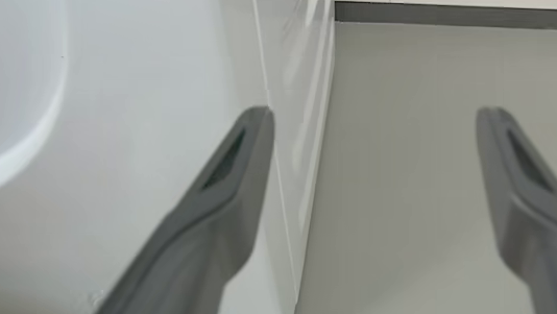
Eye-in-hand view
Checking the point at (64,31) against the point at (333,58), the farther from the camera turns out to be the point at (333,58).
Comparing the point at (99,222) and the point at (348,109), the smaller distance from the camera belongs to the point at (99,222).
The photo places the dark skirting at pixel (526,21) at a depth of 85.4 cm.
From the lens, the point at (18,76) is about 32.3 cm away.
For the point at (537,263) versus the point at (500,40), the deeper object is the point at (500,40).
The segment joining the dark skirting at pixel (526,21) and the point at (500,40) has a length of 6.3 cm.
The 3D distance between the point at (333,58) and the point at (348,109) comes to 12.2 cm.
